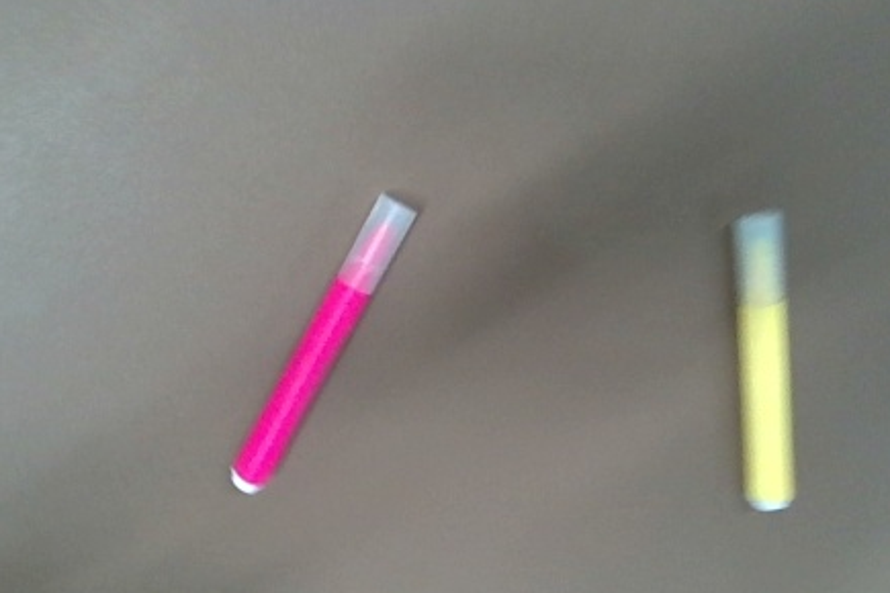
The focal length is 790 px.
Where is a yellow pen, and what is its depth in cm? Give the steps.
Position in the image: (760, 232)
Edges: (738, 362), (787, 360)
Apparent size = sqrt((787 - 738)**2 + (362 - 360)**2) = 49 px
True size ~ 2.0 cm
Distance from the camera = focal length * true size / apparent size = 790 * 2.0 / 49 = 32.2 cm
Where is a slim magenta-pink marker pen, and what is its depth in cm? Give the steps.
Position in the image: (381, 236)
Edges: (240, 490), (399, 204)
Apparent size = sqrt((399 - 240)**2 + (490 - 204)**2) = 327 px
True size ~ 13.3 cm
Distance from the camera = focal length * true size / apparent size = 790 * 13.3 / 327 = 32.1 cm
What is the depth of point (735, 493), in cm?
35.7
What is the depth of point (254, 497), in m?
0.34
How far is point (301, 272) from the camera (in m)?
0.31
